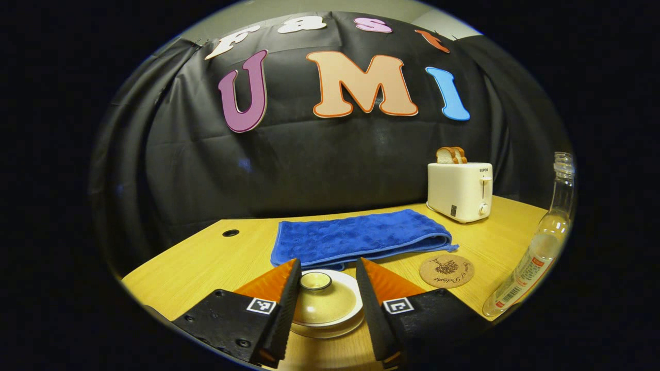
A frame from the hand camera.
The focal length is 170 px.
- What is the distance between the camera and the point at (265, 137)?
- 47.0 cm
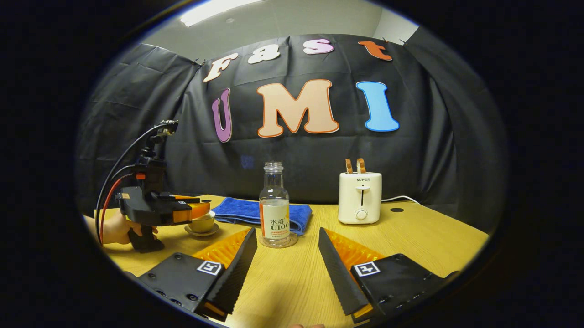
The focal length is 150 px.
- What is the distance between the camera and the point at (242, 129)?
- 68.5 cm
